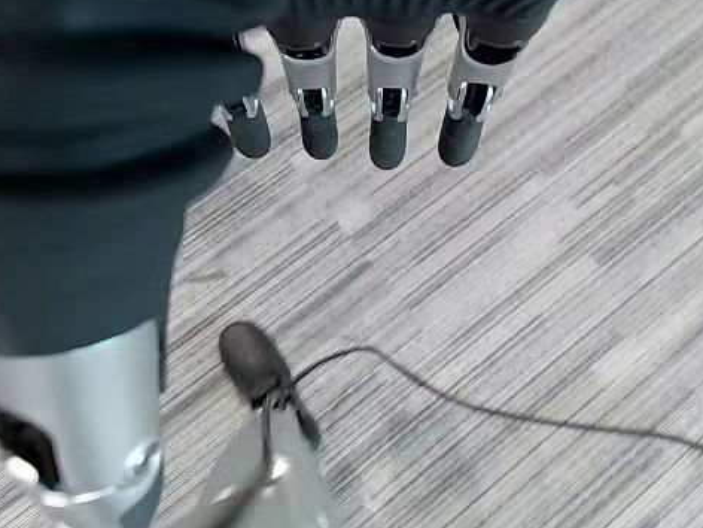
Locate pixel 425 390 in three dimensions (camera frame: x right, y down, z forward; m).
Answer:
(0.091, 0.156, 0.582)

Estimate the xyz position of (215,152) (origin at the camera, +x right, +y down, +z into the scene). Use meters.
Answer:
(-0.021, -0.017, 0.072)

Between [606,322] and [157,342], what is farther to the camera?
[606,322]

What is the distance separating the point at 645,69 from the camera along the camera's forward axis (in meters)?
0.653

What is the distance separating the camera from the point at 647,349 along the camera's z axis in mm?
589

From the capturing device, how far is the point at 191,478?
0.559 m

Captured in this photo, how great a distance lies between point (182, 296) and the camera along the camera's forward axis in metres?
0.597

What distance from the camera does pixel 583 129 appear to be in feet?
2.097

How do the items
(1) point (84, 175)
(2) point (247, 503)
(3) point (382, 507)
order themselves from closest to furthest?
(1) point (84, 175)
(2) point (247, 503)
(3) point (382, 507)

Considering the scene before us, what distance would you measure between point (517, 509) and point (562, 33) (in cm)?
62.8

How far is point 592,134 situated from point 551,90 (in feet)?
0.268

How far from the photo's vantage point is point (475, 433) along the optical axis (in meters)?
0.575

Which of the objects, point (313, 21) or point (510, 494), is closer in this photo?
point (313, 21)

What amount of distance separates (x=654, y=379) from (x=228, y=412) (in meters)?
0.524

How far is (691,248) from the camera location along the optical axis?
61.1cm

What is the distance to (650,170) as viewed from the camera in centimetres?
62.8

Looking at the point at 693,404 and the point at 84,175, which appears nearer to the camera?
the point at 84,175

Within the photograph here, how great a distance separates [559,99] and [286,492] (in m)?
0.632

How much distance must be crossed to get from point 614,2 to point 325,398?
0.676 m

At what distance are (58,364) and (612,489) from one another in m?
0.664

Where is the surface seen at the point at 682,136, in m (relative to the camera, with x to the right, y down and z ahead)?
(0.443, -0.170, 0.635)

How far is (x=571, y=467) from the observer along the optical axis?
56.9 centimetres

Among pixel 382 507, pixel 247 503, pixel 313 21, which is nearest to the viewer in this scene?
pixel 313 21
